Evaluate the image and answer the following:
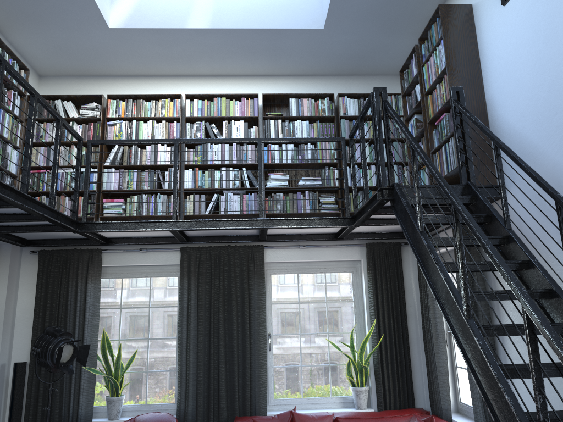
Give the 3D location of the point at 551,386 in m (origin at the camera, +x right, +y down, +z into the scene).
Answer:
(1.74, 1.26, 3.14)

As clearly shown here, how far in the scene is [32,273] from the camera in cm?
539

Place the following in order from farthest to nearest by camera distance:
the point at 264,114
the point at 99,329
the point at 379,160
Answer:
the point at 264,114 → the point at 99,329 → the point at 379,160

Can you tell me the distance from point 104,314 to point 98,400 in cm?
90

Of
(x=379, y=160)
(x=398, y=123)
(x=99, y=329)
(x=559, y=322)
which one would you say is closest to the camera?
(x=559, y=322)

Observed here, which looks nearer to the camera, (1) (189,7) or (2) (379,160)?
(2) (379,160)

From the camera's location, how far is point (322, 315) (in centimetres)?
557

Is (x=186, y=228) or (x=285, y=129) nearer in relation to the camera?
(x=186, y=228)

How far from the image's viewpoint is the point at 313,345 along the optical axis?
5.49m

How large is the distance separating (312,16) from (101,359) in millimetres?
4351

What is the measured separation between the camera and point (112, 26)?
198 inches

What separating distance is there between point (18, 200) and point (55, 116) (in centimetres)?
98

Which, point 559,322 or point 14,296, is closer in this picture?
point 559,322

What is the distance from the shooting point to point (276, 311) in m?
5.56

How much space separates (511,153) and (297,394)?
3.62 metres

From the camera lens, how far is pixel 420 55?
464 centimetres

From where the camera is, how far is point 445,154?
4129 millimetres

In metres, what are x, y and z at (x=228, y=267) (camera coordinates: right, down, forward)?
(-0.59, 0.84, 5.42)

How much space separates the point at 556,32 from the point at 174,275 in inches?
171

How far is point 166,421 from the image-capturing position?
15.3 feet

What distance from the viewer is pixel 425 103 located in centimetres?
452

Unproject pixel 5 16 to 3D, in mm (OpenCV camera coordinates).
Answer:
(-2709, -1714, 4778)

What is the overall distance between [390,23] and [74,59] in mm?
3551
